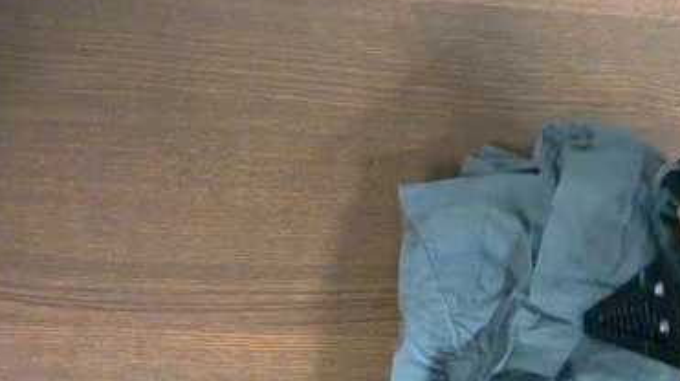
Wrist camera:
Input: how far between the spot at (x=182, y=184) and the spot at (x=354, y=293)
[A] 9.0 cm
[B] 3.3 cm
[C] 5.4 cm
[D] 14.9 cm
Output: [D] 14.9 cm
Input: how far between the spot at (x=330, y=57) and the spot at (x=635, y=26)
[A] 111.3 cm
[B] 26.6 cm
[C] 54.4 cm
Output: [B] 26.6 cm
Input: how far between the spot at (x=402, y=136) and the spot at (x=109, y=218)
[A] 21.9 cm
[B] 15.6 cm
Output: [A] 21.9 cm
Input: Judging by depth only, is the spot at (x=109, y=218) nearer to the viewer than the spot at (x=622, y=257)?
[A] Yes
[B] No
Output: [B] No
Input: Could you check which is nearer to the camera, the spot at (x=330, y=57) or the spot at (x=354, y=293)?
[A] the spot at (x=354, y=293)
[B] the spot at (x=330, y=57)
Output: [A] the spot at (x=354, y=293)
